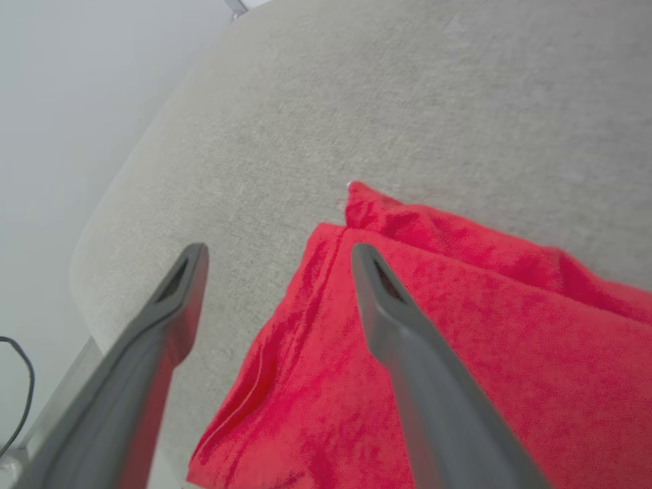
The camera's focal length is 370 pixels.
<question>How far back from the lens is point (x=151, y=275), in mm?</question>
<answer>321 mm</answer>
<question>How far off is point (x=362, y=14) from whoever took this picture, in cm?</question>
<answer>33.9 cm</answer>
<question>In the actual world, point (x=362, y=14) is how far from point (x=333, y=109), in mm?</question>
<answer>127 mm</answer>
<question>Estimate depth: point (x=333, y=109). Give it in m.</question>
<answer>0.283 m</answer>
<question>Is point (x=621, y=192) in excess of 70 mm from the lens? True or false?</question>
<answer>true</answer>
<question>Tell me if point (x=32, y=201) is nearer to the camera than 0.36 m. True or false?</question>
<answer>false</answer>
